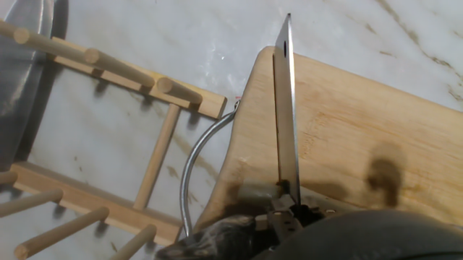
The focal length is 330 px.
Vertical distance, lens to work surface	28.7 cm
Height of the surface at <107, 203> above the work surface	1.7 cm
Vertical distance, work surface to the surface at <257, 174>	1.8 cm
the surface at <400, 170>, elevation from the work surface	1.9 cm
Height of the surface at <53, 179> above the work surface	1.5 cm
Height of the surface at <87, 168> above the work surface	0.0 cm
